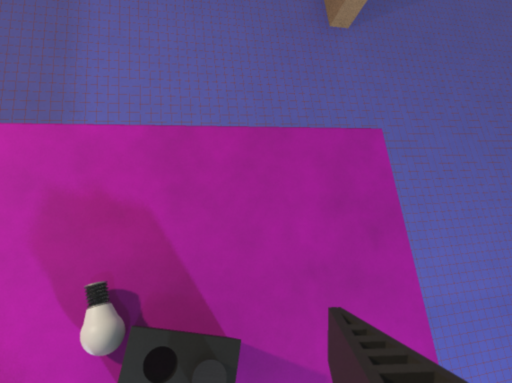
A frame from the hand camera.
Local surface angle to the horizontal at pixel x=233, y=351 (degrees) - 0 degrees
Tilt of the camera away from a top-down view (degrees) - 23 degrees
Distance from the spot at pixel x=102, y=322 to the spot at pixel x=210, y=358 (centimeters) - 8 centimetres
